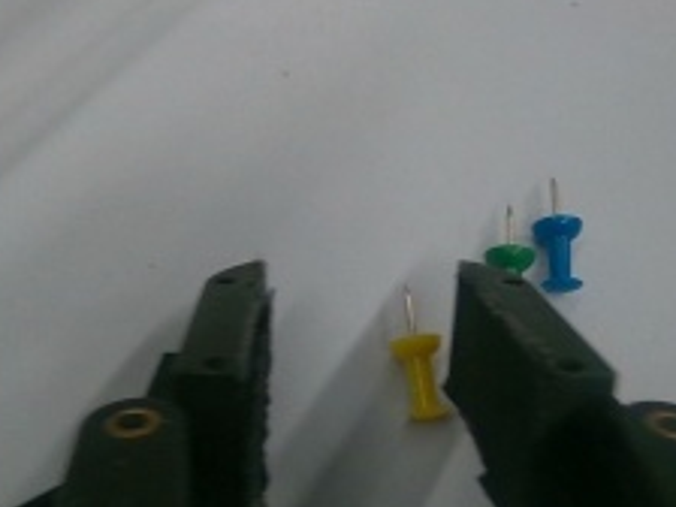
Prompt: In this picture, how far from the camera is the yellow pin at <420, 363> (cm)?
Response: 11.2 centimetres

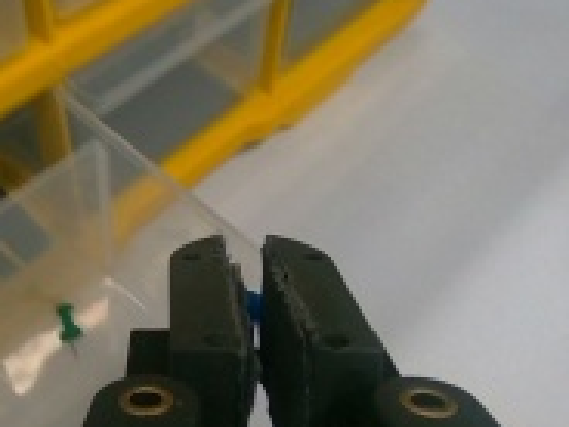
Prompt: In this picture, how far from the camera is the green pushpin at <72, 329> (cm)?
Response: 23.6 centimetres

